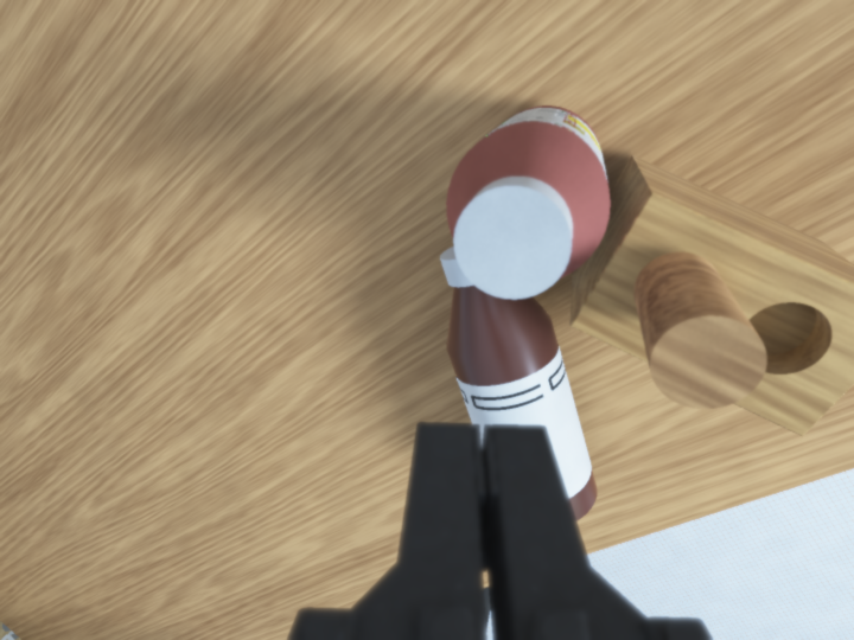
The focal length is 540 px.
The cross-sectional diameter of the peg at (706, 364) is 0.026 metres.
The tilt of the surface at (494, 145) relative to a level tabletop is 63 deg.
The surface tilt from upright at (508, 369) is 76 deg.
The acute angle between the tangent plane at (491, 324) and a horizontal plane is 26 deg.
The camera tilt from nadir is 29 deg.
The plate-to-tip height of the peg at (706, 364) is 0.050 metres.
